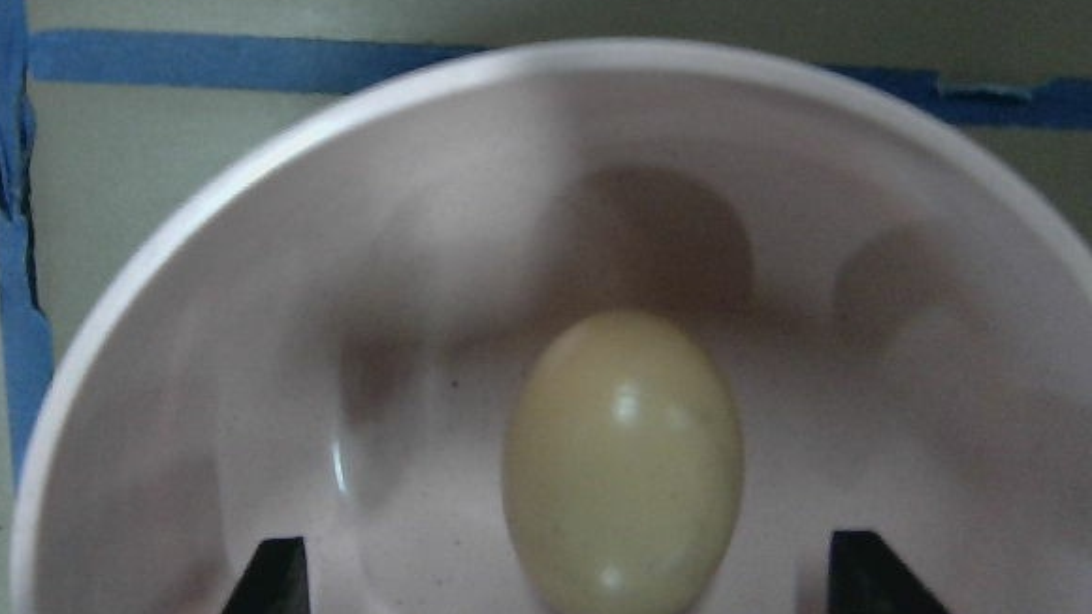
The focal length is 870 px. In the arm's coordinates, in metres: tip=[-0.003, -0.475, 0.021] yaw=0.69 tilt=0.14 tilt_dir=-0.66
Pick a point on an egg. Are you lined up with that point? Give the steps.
Egg: at (622, 469)
Going straight down, the gripper lands at: (562, 558)
Gap right in the picture: about 0.008 m
Gap up in the picture: about 0.023 m
Picture right, in the arm's axes = (cos(yaw), sin(yaw)) = (cos(0.69), sin(0.69)) = (0.771, 0.637)
Picture up, in the arm's axes = (-sin(yaw), cos(yaw)) = (-0.637, 0.771)
Move = gap right * picture right + gap up * picture up = 0.008 * (0.771, 0.637) + 0.023 * (-0.637, 0.771) = (-0.008, 0.023) m
Target = tip + move = (-0.003, -0.475) + (-0.008, 0.023) = (-0.011, -0.452) m
Length of the move = sqrt((-0.008)^2 + 0.023^2) = 0.024 m
Lined up (within 0.02 m)? 0.024 >= 0.02, so no
